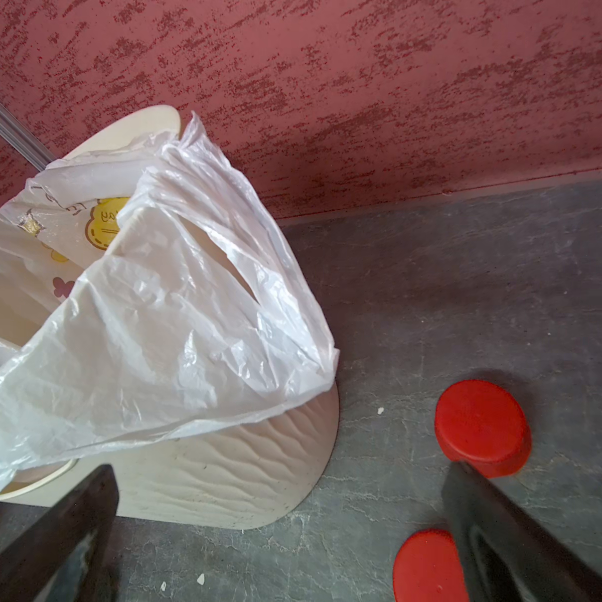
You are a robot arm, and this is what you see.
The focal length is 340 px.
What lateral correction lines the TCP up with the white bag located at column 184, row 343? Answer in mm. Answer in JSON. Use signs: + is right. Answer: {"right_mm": -44}
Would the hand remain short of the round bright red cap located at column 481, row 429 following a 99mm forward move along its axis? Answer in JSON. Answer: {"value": true}
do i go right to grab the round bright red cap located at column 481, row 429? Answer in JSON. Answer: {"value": true}
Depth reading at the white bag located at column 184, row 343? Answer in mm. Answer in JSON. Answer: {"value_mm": 156}
